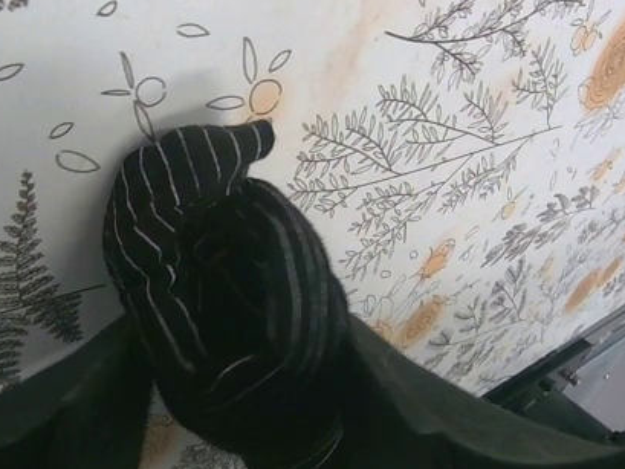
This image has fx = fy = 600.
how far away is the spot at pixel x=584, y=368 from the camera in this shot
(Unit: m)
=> 0.619
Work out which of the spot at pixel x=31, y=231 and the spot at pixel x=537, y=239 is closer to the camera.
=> spot at pixel x=31, y=231
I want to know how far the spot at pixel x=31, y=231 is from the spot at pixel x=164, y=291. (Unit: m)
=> 0.030
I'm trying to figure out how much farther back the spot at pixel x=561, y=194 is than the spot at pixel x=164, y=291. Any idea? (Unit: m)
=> 0.196
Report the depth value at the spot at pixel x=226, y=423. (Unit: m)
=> 0.119
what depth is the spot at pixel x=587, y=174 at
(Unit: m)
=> 0.326
